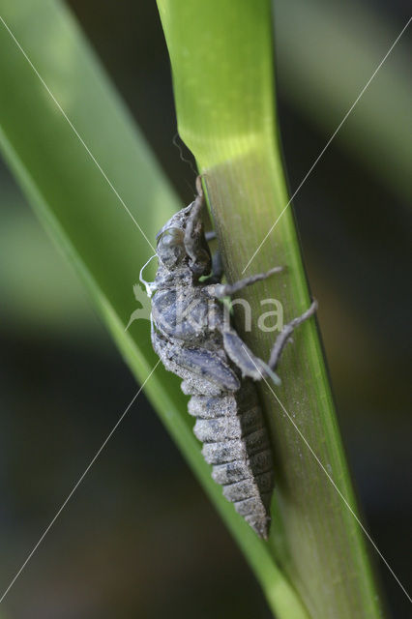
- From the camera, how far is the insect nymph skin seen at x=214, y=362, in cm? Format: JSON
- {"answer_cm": 6.7}
